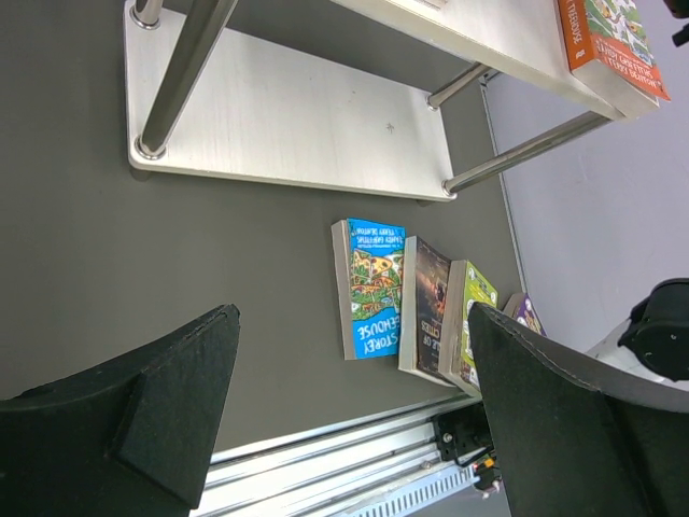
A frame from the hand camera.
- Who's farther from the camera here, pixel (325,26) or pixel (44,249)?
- Pixel (325,26)
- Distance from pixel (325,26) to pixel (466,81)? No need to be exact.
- 10 inches
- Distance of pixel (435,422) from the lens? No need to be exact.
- 26 inches
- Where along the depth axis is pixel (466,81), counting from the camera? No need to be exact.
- 27 inches
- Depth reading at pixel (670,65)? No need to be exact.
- 29 inches
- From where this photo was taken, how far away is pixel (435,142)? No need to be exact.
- 28 inches
